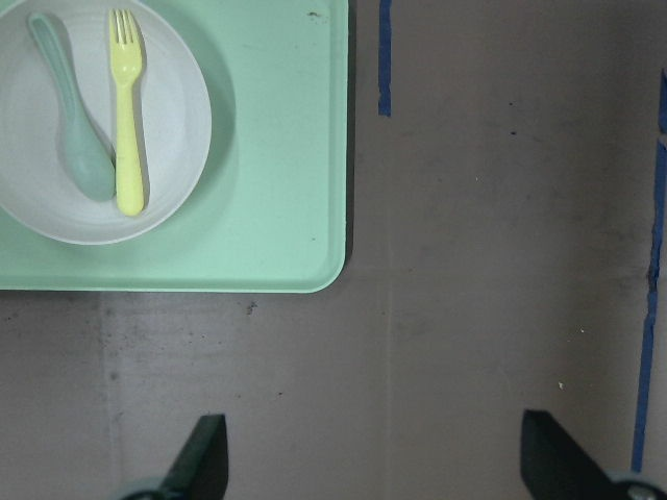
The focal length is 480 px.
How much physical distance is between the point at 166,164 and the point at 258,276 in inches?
4.81

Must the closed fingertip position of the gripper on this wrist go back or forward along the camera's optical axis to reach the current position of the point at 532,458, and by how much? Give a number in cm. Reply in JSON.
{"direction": "back", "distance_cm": 2.3}

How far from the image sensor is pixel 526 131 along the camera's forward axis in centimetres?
40.7

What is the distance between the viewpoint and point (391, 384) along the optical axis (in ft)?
1.439

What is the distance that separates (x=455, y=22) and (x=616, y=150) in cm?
17.4

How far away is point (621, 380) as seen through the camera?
44.1 centimetres

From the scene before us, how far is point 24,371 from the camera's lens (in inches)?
17.08

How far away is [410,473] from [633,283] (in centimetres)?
26.5

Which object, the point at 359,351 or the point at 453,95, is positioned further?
the point at 359,351

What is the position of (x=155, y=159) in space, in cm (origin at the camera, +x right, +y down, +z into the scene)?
(-15.0, -7.7, 40.4)

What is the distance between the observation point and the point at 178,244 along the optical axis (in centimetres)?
41.5

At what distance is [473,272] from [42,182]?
376 mm

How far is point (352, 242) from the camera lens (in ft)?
1.372

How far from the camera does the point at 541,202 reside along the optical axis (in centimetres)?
41.6

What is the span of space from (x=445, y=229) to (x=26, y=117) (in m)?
0.363

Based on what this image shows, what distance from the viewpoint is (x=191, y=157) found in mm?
402

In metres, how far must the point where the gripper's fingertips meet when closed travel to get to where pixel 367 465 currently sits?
0.323

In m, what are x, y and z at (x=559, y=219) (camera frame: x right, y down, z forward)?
(0.194, -0.028, 0.418)

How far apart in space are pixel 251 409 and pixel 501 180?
300 millimetres

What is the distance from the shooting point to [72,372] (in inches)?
17.04

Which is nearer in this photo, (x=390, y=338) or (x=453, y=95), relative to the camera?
(x=453, y=95)

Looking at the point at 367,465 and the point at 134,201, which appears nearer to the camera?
the point at 134,201

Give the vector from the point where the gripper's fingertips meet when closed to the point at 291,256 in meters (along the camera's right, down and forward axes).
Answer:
(-0.050, -0.054, 0.258)

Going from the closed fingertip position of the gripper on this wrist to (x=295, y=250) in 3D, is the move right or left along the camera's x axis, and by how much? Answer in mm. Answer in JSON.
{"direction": "left", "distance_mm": 46}

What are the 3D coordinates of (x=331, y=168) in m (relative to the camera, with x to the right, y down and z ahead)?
(-0.002, -0.070, 0.407)
